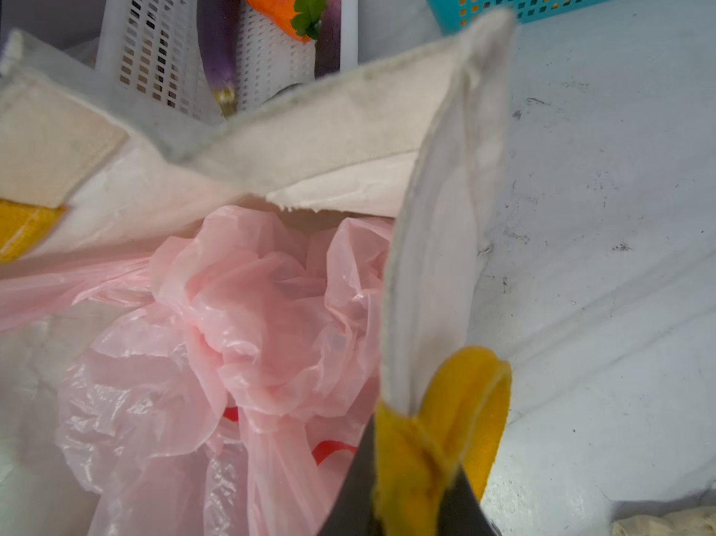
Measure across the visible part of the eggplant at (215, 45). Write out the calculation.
True size ≈ 4.1 cm
Endpoints: (199, 45), (236, 46)
Size in the image = sqrt((236 - 199)^2 + (46 - 45)^2) = 37 px
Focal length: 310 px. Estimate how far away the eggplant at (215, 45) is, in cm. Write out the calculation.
Distance from the camera = focal length * true size / size in the image = 310 * 4.1 / 37 = 34.4 cm
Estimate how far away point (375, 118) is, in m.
0.068
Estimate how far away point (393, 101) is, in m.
0.065
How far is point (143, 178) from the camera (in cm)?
11.0
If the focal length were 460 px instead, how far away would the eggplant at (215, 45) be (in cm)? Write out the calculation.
Distance from the camera = focal length * true size / size in the image = 460 * 4.1 / 37 = 51.0 cm
